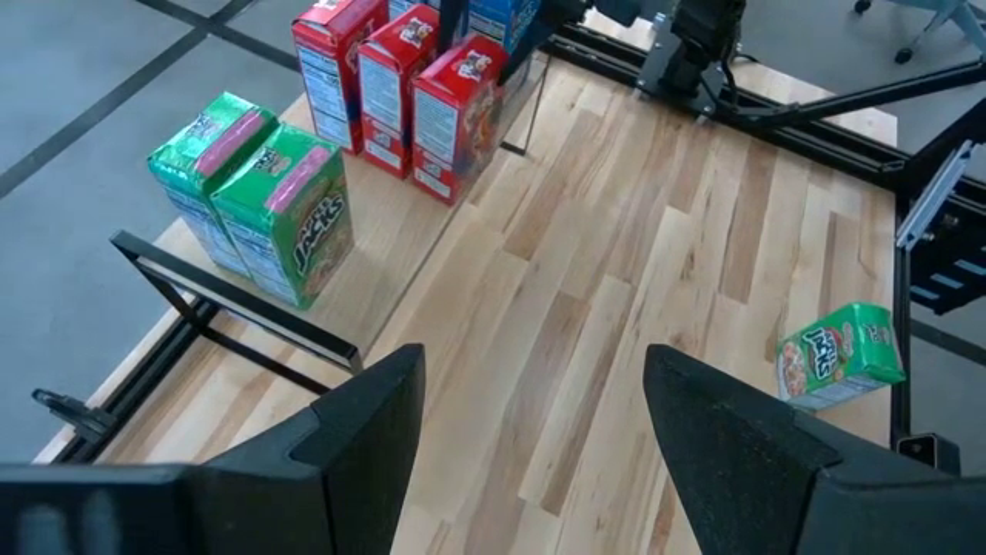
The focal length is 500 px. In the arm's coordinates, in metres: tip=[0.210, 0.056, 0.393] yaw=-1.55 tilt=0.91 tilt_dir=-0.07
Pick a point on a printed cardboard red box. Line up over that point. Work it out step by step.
Printed cardboard red box: pixel (456, 91)
Going straight down, the gripper lands at: (462, 535)
Gap right in the picture: about -0.024 m
Gap up in the picture: about 0.254 m
Picture right, in the arm's axes = (cos(yaw), sin(yaw)) = (cos(-1.55), sin(-1.55)) = (0.021, -1.000)
Picture up, in the arm's axes = (-sin(yaw), cos(yaw)) = (1.000, 0.021)
Move = gap right * picture right + gap up * picture up = -0.024 * (0.021, -1.000) + 0.254 * (1.000, 0.021) = (0.253, 0.029) m
Goal = tip + move = (0.210, 0.056) + (0.253, 0.029) = (0.463, 0.085) m
Distance to move = sqrt(0.253^2 + 0.029^2) = 0.255 m
Lined up before moving (within 0.02 m)? 0.255 >= 0.02, so no
